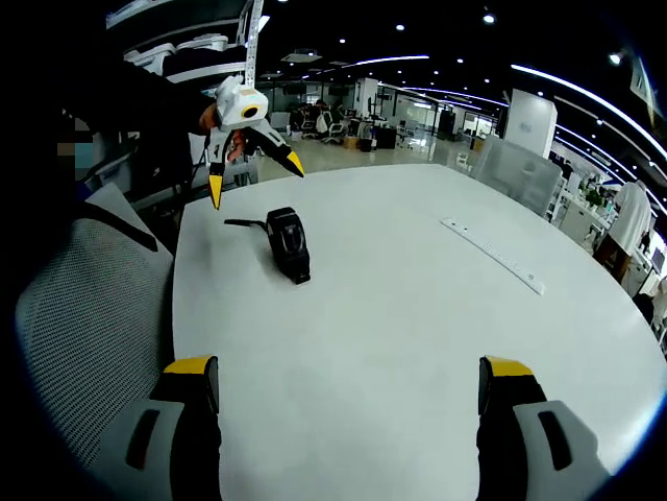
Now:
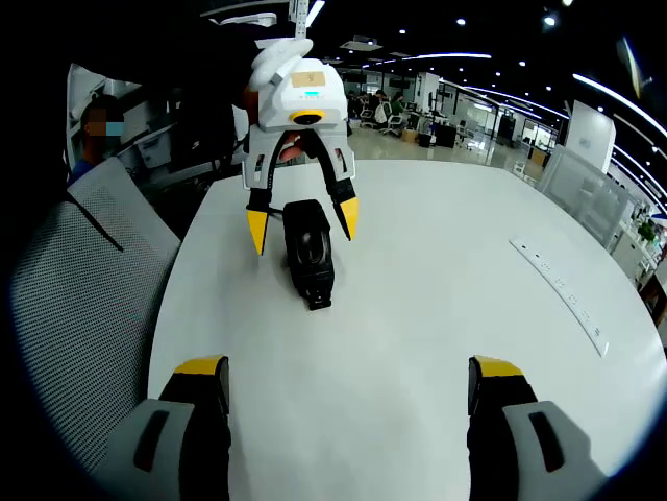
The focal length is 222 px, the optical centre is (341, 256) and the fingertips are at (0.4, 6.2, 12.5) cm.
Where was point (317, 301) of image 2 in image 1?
[302, 276]
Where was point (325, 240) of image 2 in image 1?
[301, 232]
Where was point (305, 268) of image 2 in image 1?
[289, 254]
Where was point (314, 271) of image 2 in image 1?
[295, 255]
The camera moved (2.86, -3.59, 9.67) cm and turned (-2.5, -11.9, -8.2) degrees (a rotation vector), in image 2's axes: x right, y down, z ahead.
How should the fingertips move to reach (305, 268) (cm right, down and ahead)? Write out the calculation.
In image 1: (289, 254)
Lens distortion: small
With the camera's turn undone = (289, 254) rotated by (2.5, 11.9, 8.2) degrees = (337, 241)
Shift in x = 337 - 305 = 32 px
Pixels from centre = 337 - 341 = -4 px
Depth = (focal length × move right - pixels from centre × move ahead) / shift = (222 × 2.86 - (-4) × 9.67) / 32 = (634.92 - (-38.68)) / 32 = 673.6 / 32 = 21.1 cm
Right of the camera = (x - centre x) × depth / focal length = (305 - 341) × 21.1 / 222 = -3.4 cm
Down from the camera = (y - centre y) × depth / focal length = (268 - 256) × 21.1 / 222 = 1.1 cm
From the fingertips = (right, down, depth) - fingertips = (-3.4, 1.1, 21.1) - (0.4, 6.2, 12.5) = (-3.8, -5.1, 8.6) cm
Between the fingers? no
